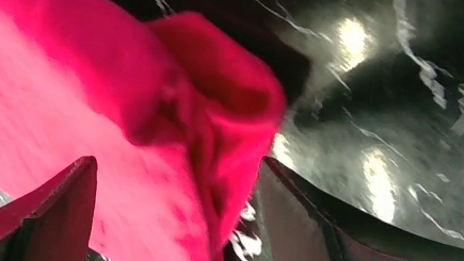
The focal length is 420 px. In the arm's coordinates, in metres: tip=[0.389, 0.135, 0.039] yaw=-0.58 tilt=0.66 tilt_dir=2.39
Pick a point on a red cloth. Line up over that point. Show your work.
Red cloth: pixel (50, 76)
Going straight down, the gripper lands at: (176, 166)
Gap right in the image ≈ -0.042 m
Gap up in the image ≈ 0.030 m
Image right, in the arm's axes = (cos(yaw), sin(yaw)) = (cos(-0.58), sin(-0.58)) = (0.836, -0.548)
Image up, in the arm's axes = (-sin(yaw), cos(yaw)) = (0.548, 0.836)
Move = gap right · image right + gap up · image up = -0.042 · (0.836, -0.548) + 0.030 · (0.548, 0.836) = (-0.019, 0.048) m
New position = tip + move = (0.389, 0.135) + (-0.019, 0.048) = (0.370, 0.183) m
Length of the move = √((-0.019)² + 0.048²) = 0.052 m
Lined up before the move (within 0.02 m)? 0.052 ≥ 0.02, so no
